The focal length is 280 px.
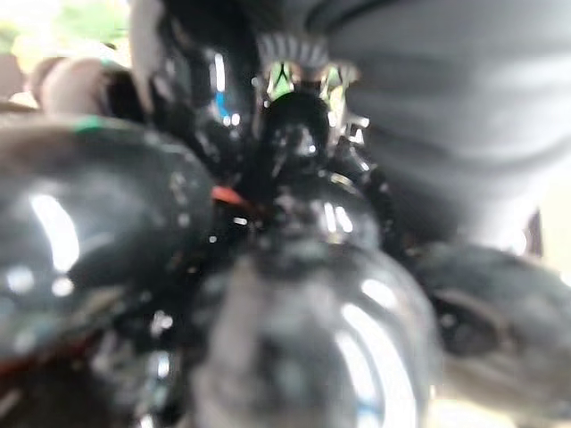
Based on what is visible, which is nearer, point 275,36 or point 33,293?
point 33,293

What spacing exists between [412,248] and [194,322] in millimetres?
56

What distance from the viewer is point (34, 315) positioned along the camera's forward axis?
4.2 cm

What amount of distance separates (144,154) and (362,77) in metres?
0.052

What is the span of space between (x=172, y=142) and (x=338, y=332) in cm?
5.1

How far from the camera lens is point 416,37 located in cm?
5.3

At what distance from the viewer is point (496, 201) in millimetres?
72

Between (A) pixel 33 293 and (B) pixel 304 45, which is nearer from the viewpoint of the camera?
(A) pixel 33 293

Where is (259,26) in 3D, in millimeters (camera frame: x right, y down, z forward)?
(-8, -51, 71)

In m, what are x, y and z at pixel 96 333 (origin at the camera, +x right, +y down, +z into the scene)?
(-0.042, 0.022, 0.060)

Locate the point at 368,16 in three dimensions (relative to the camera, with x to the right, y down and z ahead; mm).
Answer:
(15, -42, 55)

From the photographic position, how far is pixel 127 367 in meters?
0.060

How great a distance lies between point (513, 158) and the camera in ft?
0.210

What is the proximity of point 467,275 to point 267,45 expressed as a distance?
8.2 cm

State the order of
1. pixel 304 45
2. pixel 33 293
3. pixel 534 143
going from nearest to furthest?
pixel 33 293 → pixel 534 143 → pixel 304 45

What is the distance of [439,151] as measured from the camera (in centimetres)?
6.7

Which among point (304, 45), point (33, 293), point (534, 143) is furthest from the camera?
point (304, 45)

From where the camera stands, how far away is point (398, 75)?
60 mm

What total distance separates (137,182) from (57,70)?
2.34 inches

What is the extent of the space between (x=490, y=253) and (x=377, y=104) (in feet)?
0.145

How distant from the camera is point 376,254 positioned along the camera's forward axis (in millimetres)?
60

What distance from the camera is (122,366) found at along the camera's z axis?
0.198ft

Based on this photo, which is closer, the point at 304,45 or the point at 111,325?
the point at 111,325
